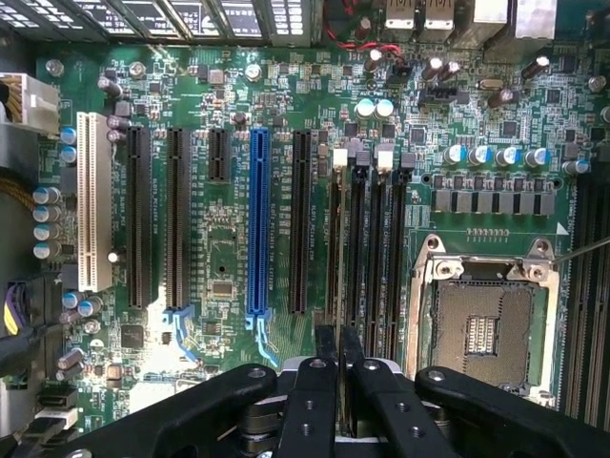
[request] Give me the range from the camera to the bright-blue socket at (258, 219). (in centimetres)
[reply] approx. 18.2 centimetres
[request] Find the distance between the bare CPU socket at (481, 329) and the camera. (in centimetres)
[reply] approx. 19.1 centimetres
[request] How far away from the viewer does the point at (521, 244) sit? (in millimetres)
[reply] approx. 189 millimetres
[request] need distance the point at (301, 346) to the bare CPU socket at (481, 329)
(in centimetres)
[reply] approx. 9.3 centimetres
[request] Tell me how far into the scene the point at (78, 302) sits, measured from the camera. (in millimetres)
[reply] approx. 187 millimetres
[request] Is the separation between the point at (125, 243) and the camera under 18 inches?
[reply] yes
